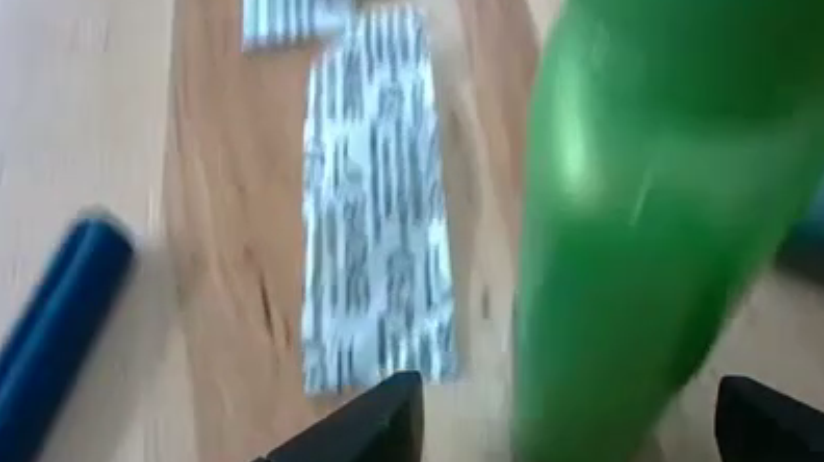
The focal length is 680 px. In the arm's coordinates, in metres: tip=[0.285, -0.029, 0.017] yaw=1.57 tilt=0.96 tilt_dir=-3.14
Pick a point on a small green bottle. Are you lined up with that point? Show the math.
Small green bottle: pixel (687, 190)
Where the gripper would land if lowered vertically: (576, 417)
Gap right in the picture ≈ 0.005 m
Gap up in the picture ≈ -0.006 m (measured parallel to the ground, though from here the point appears above the landing spot)
Picture right, in the arm's axes = (cos(yaw), sin(yaw)) = (cos(1.57), sin(1.57)) = (0.001, 1.000)
Picture up, in the arm's axes = (-sin(yaw), cos(yaw)) = (-1.000, 0.001)
Move = gap right × picture right + gap up × picture up = 0.005 × (0.001, 1.000) + (-0.006) × (-1.000, 0.001) = (0.006, 0.005) m
Target = tip + move = (0.285, -0.029) + (0.006, 0.005) = (0.291, -0.024) m
Distance to move = √(0.006² + 0.005²) = 0.008 m
Lined up (within 0.02 m)? 0.008 < 0.02, so yes
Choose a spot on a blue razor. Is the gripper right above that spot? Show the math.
Blue razor: pixel (23, 381)
Where the gripper would land if lowered vertically: (576, 417)
Gap right in the picture ≈ -0.095 m
Gap up in the picture ≈ 0.008 m
Picture right, in the arm's axes = (cos(yaw), sin(yaw)) = (cos(1.57), sin(1.57)) = (0.001, 1.000)
Picture up, in the arm's axes = (-sin(yaw), cos(yaw)) = (-1.000, 0.001)
Move = gap right × picture right + gap up × picture up = -0.095 × (0.001, 1.000) + 0.008 × (-1.000, 0.001) = (-0.008, -0.095) m
Target = tip + move = (0.285, -0.029) + (-0.008, -0.095) = (0.277, -0.124) m
Distance to move = √((-0.008)² + (-0.095)²) = 0.095 m
Lined up (within 0.02 m)? 0.095 ≥ 0.02, so no
